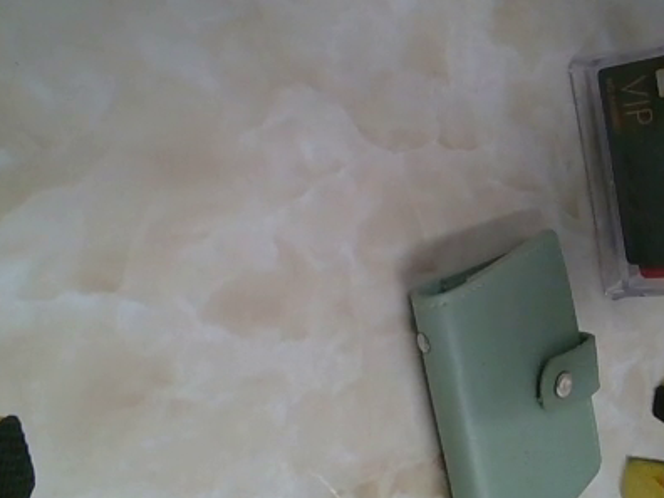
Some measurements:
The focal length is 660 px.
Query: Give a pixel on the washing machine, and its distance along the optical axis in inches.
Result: not in frame
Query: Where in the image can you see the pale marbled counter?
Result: <155, 140>
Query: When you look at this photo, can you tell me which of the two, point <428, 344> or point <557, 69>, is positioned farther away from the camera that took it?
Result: point <557, 69>
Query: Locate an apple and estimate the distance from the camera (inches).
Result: not in this picture
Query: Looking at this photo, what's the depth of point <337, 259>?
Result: 8 inches
